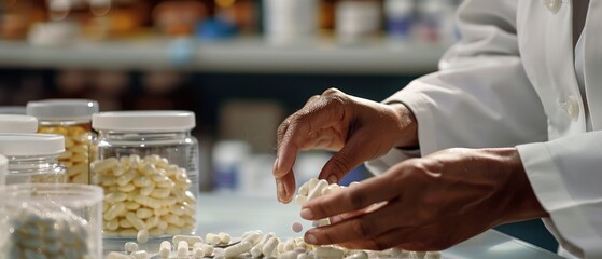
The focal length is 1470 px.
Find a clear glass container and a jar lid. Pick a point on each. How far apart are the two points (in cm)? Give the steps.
Clear glass container: at (147, 172), depth ≈ 118.5 cm
Jar lid: at (144, 121), depth ≈ 119.4 cm
Gap across the image ≈ 4.1 cm
Depth gap = 119.4 − 118.5 = 0.9 cm
Straight-line distance = √(gap across the image² + depth gap²) = √(4.1² + 0.9²) = 4.2 cm
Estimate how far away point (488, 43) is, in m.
1.422
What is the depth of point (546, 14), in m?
1.240
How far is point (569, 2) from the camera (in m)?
1.200
